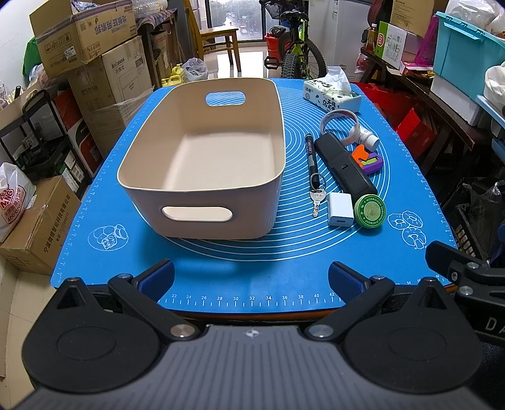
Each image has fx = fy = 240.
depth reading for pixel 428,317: 5.3 cm
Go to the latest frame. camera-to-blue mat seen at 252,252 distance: 30.8 cm
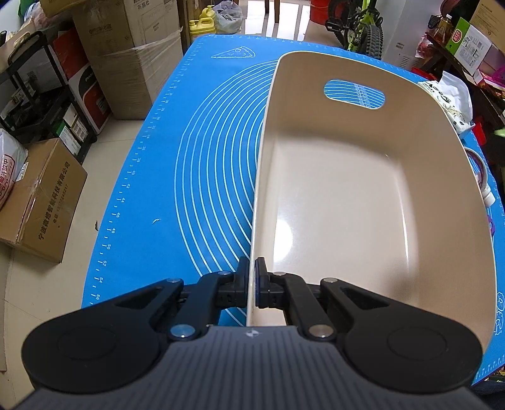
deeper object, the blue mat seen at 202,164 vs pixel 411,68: pixel 411,68
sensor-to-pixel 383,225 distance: 24.7 cm
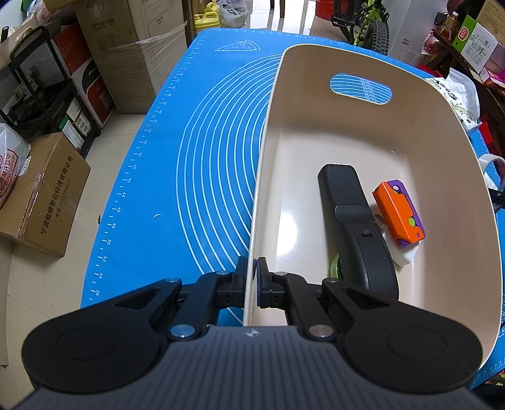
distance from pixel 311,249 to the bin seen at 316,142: 13.7 cm
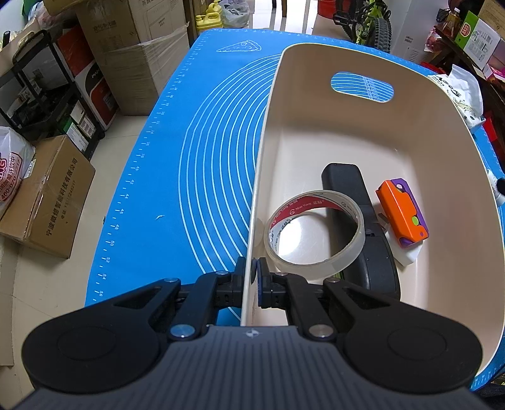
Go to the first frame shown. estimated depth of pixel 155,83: 121.5 cm
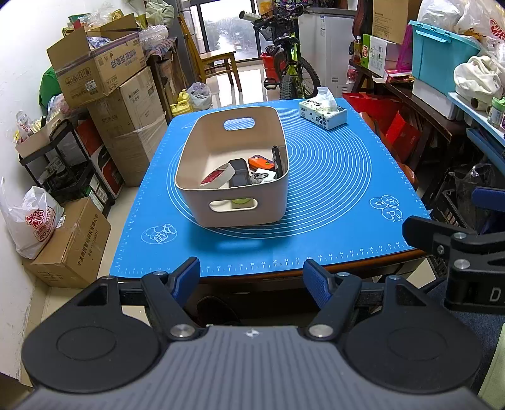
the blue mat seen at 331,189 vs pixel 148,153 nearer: the blue mat seen at 331,189
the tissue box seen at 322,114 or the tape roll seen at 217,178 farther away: the tissue box
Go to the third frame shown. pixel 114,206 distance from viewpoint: 24.4 cm
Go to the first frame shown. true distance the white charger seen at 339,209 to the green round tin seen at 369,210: 4.5 cm
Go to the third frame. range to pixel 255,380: 4.2 cm
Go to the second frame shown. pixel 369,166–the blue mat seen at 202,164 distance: 21.7 cm
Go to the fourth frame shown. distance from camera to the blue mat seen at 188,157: 27.7 cm
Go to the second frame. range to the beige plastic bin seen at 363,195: 26.3 cm
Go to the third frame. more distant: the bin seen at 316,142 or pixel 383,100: pixel 383,100
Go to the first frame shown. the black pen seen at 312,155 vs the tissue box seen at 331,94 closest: the black pen
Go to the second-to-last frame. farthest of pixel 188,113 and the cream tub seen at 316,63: pixel 188,113
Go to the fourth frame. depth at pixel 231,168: 26.9 cm
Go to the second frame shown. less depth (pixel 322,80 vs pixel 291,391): pixel 291,391
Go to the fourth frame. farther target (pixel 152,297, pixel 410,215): pixel 410,215
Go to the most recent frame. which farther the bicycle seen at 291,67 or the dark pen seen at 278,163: the bicycle
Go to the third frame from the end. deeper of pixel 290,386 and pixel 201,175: pixel 201,175
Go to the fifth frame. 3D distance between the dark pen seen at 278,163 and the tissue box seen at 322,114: 26.2 cm
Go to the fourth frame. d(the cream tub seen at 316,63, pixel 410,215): 18.4 cm
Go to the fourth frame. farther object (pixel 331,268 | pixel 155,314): pixel 331,268
